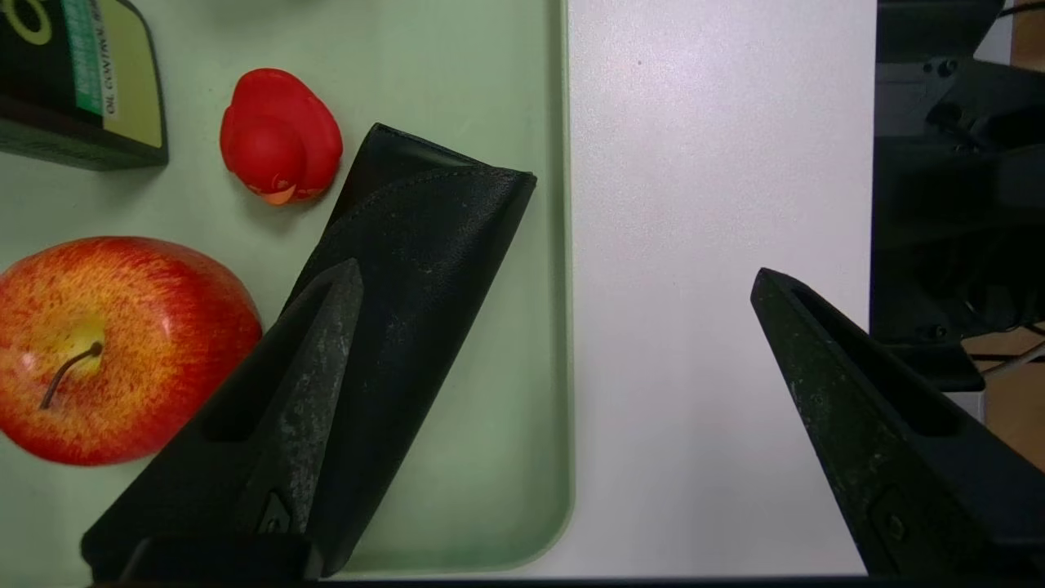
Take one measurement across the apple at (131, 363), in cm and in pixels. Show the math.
True span ≈ 7.3 cm
Edges: (131, 237), (131, 461)
Span in pixels = 461 - 237 = 224 px
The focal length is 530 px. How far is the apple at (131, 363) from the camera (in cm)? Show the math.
Distance = focal length · true span / span in pixels = 530 · 7.3 / 224 = 17.3 cm
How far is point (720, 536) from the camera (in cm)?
24.5
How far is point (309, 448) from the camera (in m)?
0.090
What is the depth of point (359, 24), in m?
0.221
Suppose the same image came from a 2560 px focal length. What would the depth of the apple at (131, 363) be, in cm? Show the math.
Distance = focal length · true span / span in pixels = 2560 · 7.3 / 224 = 83.4 cm
